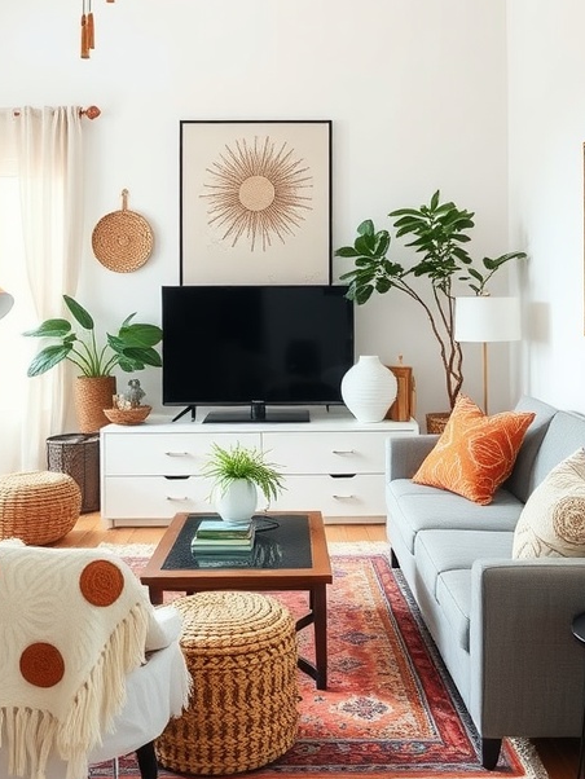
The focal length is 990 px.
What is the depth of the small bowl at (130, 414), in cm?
534.8
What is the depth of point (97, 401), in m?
5.56
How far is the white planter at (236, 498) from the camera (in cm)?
353.5
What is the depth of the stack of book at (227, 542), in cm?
338.1
